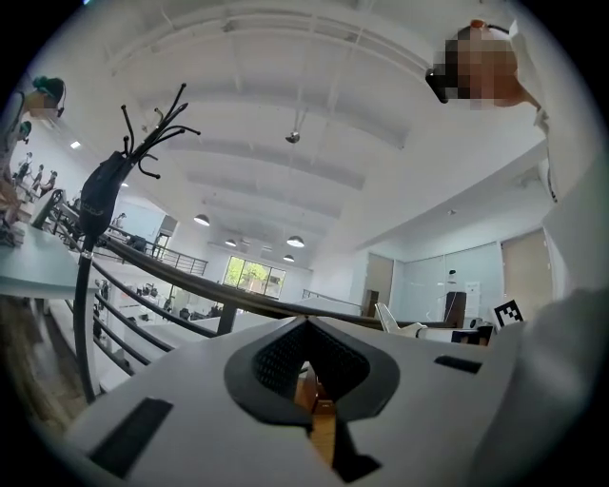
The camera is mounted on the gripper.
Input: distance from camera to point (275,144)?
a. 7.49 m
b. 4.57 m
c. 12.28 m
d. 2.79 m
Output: d. 2.79 m
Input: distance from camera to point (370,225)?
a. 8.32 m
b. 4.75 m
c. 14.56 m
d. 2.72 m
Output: d. 2.72 m
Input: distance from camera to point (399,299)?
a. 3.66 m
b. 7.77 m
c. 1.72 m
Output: a. 3.66 m
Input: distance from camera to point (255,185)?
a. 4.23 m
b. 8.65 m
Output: a. 4.23 m
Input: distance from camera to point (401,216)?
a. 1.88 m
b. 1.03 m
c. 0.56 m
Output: a. 1.88 m
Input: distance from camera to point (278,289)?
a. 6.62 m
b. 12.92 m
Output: a. 6.62 m
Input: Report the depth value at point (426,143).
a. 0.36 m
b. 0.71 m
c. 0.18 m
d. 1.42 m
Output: d. 1.42 m
